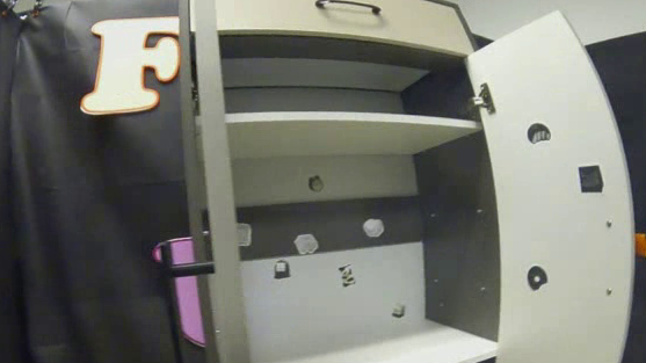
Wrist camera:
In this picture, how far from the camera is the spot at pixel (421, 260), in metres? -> 0.807 metres
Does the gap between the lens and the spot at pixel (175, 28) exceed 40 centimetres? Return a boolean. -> true
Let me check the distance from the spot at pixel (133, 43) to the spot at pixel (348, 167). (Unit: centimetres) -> 58.9 centimetres
